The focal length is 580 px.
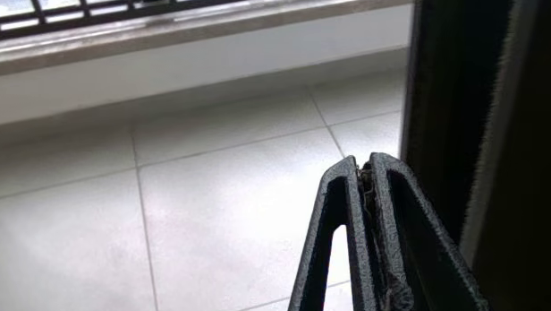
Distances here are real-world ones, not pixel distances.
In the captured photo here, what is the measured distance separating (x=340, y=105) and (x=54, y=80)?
2.794 ft

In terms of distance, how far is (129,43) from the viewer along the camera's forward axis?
170.3 centimetres

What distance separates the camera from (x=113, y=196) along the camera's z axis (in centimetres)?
161.7

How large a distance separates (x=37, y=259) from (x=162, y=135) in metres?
0.514

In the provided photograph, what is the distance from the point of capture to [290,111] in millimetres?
1833

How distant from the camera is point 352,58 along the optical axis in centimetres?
192.8

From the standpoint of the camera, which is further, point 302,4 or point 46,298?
point 302,4

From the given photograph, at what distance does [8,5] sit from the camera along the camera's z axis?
1.714 meters

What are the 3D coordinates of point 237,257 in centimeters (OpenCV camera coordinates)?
(-9.7, 25.5, 144.0)

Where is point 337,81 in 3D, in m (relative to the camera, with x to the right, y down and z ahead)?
(0.205, -0.248, 1.946)

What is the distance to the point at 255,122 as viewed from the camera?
71.11 inches

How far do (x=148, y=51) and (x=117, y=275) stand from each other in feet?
2.222

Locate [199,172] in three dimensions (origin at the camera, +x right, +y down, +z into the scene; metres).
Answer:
(-0.217, 0.050, 1.667)

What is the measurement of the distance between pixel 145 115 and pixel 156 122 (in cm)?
4.8

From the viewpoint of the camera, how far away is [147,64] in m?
1.765

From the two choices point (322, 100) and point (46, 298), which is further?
point (322, 100)

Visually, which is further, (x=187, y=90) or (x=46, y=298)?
(x=187, y=90)

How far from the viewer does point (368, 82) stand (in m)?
1.930

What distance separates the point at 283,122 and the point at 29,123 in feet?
2.480

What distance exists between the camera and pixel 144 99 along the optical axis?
1832mm

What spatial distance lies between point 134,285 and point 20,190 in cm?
50.0
